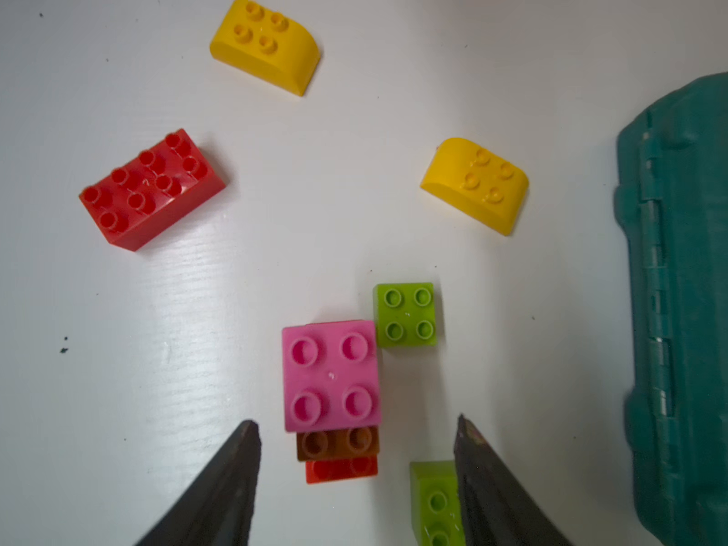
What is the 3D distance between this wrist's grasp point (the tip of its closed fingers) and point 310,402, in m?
0.02

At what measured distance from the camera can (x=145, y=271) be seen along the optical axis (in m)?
0.17

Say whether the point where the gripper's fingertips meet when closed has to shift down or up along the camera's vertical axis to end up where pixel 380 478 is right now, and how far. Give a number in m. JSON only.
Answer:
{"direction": "down", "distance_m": 0.056}

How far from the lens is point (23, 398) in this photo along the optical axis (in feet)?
0.51

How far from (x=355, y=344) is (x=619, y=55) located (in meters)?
0.28

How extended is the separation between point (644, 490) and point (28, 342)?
34.4 cm

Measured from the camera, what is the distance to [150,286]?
0.555 ft

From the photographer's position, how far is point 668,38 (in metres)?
0.23

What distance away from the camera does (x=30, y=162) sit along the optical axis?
170 millimetres

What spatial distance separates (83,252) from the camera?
16.8cm

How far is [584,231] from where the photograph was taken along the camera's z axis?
7.93 inches

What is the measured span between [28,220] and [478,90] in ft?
0.93

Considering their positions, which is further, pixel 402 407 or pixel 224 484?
pixel 402 407

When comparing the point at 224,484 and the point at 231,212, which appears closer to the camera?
the point at 224,484

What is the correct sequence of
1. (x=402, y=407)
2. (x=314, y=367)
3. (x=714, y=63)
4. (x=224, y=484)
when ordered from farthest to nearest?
1. (x=714, y=63)
2. (x=402, y=407)
3. (x=314, y=367)
4. (x=224, y=484)

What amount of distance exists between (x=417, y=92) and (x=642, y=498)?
261 millimetres

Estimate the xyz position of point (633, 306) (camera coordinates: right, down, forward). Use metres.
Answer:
(0.159, 0.018, 0.184)

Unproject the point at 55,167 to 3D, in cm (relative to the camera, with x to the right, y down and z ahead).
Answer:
(-17.9, -5.7, 17.1)

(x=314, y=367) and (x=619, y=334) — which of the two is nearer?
(x=314, y=367)

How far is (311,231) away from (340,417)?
0.11 meters

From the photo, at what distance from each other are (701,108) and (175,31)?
0.30m

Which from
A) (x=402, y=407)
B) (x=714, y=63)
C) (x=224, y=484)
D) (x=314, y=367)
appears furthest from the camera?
(x=714, y=63)

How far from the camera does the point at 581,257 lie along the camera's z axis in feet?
0.65

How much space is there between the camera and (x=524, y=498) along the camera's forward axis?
71mm

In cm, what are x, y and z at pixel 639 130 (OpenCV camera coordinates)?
(15.7, -7.6, 17.6)

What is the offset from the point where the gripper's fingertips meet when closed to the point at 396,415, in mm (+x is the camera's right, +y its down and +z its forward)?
(20, 26, 79)

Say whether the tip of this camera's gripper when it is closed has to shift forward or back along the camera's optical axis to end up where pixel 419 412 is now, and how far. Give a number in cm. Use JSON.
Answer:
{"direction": "forward", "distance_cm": 8.0}
